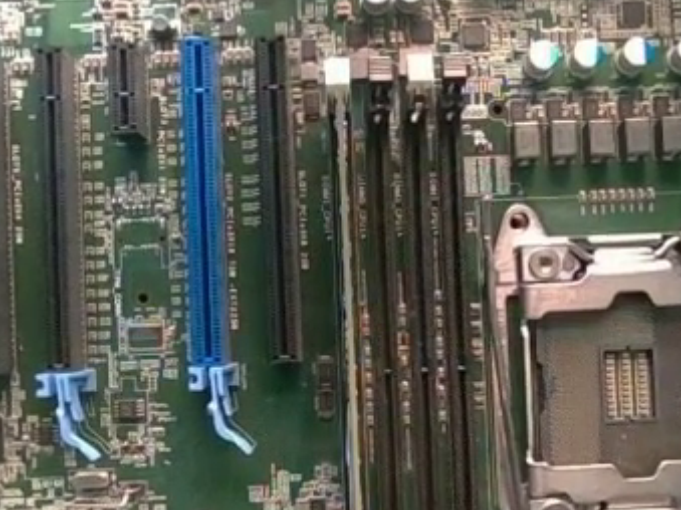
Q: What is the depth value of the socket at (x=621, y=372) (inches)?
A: 8.7
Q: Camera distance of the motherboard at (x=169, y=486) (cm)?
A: 22.1
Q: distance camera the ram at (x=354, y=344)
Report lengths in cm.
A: 22.1
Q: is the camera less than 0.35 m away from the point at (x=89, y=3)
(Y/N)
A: Y
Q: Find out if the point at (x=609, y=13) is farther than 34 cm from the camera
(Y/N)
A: N
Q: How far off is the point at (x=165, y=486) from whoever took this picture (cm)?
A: 22.1
